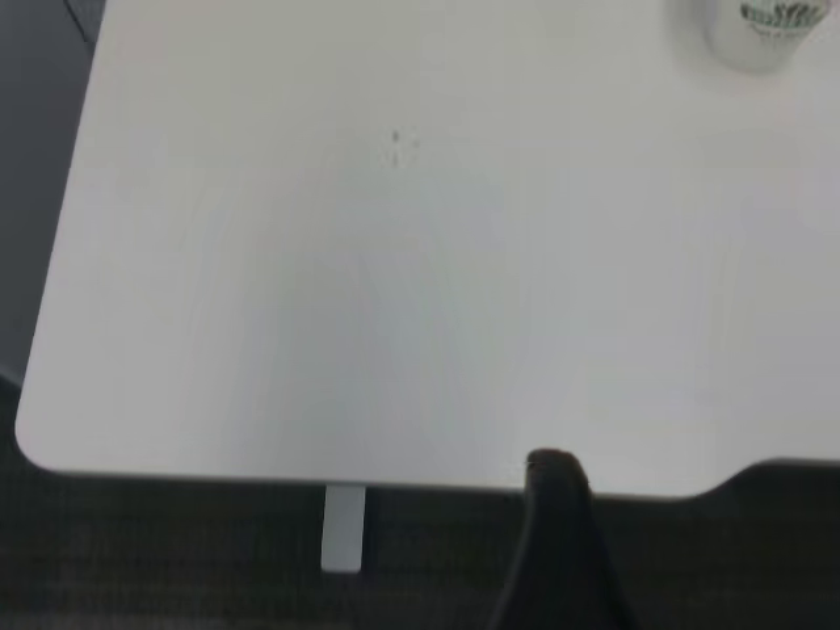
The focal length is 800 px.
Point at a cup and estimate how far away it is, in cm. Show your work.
Location: (754, 33)
Edge pixels: (708, 36), (806, 36)
Size in pixels = 806 - 708 = 98 px
Actual size: about 6.9 cm
Distance = focal length * actual size / size in pixels = 800 * 6.9 / 98 = 56.3 cm
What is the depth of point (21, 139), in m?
0.847
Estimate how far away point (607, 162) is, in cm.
54.6
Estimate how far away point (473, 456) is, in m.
0.477
